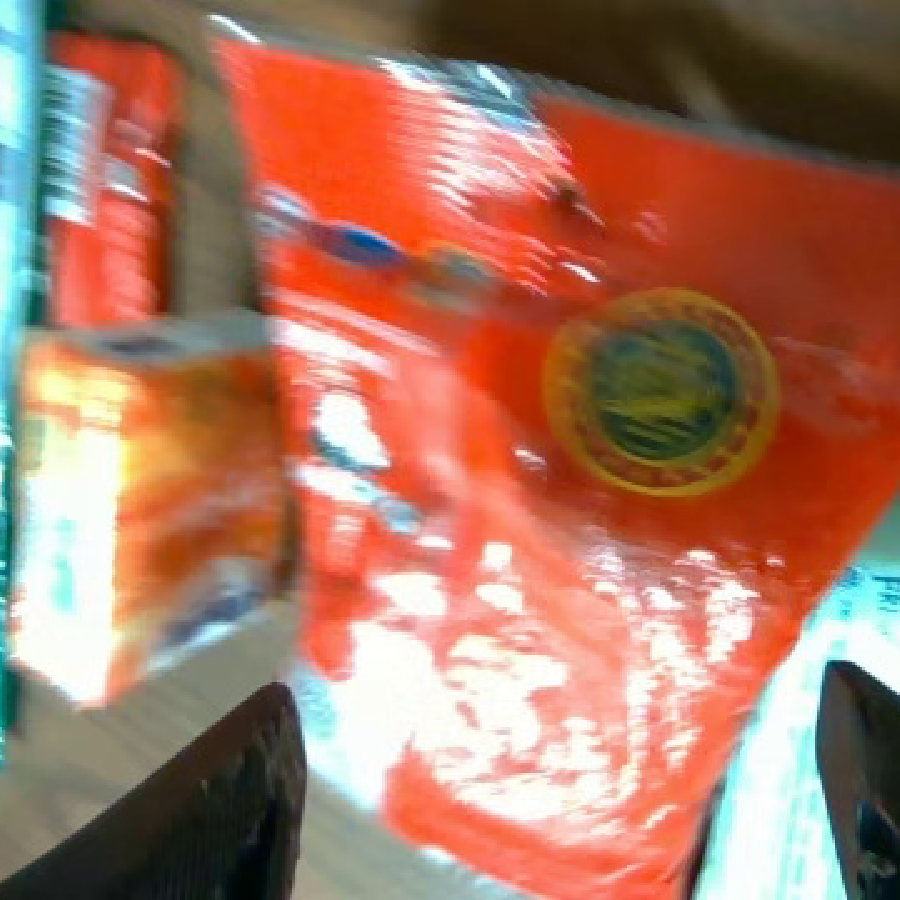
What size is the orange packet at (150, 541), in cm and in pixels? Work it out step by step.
Physical size ~ 7.1 cm
Edge pixels: (150, 323), (150, 671)
Size in pixels = 671 - 323 = 348 px
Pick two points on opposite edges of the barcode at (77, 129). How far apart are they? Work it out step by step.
Physical size ~ 3.3 cm
Edge pixels: (77, 71), (77, 221)
Size in pixels = 221 - 71 = 150 px
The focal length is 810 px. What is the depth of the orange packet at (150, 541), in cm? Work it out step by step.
Depth = focal length * physical size / size in pixels = 810 * 7.1 / 348 = 16.5 cm
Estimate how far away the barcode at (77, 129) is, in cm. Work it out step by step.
Depth = focal length * physical size / size in pixels = 810 * 3.3 / 150 = 17.8 cm
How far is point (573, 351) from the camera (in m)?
0.112
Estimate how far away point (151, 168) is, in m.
0.182
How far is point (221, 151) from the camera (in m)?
0.177
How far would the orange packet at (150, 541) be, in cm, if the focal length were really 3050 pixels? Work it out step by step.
Depth = focal length * physical size / size in pixels = 3050 * 7.1 / 348 = 62.2 cm
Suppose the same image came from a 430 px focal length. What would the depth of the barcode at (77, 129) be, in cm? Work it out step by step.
Depth = focal length * physical size / size in pixels = 430 * 3.3 / 150 = 9.5 cm
